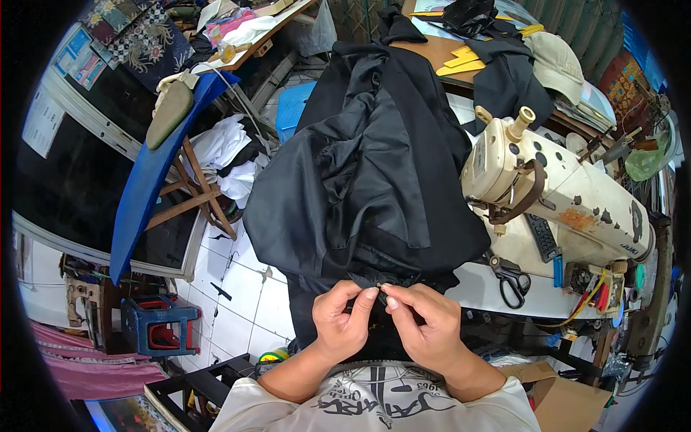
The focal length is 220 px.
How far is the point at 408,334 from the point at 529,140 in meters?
0.243

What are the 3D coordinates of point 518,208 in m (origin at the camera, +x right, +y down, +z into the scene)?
(0.142, -0.007, 0.151)

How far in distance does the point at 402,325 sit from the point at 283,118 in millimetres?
892

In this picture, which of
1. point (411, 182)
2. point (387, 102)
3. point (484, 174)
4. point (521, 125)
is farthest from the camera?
point (387, 102)

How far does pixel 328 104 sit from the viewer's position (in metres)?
0.450

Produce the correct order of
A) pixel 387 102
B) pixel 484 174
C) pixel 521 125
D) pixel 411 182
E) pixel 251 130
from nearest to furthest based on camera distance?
pixel 521 125 < pixel 484 174 < pixel 411 182 < pixel 387 102 < pixel 251 130

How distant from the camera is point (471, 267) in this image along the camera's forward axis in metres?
0.348

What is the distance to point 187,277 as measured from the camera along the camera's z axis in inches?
47.48

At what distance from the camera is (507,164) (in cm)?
16.4

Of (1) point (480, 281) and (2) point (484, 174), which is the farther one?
(1) point (480, 281)

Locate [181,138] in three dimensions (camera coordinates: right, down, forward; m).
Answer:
(-0.665, -0.303, 0.630)

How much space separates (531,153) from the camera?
0.523 ft

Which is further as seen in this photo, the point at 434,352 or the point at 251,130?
the point at 251,130

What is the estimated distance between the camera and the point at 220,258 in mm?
1260

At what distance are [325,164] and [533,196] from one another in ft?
0.867

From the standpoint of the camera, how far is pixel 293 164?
274 mm

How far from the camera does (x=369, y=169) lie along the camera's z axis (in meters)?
0.283

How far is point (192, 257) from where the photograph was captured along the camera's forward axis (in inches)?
49.67

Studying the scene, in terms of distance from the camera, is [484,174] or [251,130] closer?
[484,174]

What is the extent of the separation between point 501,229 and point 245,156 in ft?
3.513

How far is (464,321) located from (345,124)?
3.117ft

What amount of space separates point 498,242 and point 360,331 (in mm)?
299

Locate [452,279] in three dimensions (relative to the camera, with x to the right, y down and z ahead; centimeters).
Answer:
(16.5, 10.4, 33.0)
